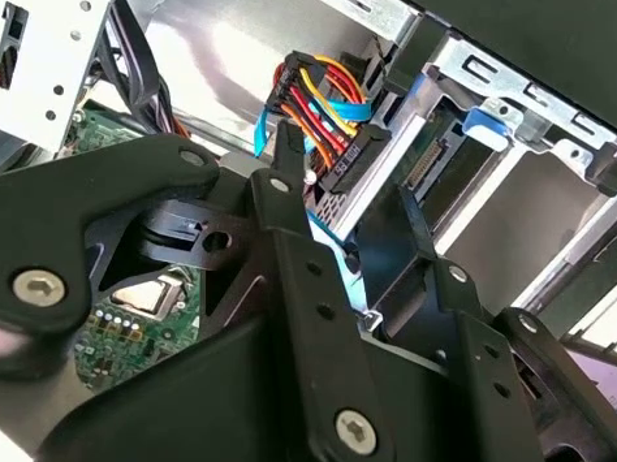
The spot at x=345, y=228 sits 22.5 centimeters from the camera.
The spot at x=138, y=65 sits 20.7 centimeters from the camera.
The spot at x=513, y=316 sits 12.4 centimeters from the camera.
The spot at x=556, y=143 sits 19.5 centimeters from the camera.
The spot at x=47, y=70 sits 16.7 centimeters from the camera.
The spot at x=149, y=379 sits 6.7 centimeters from the camera.
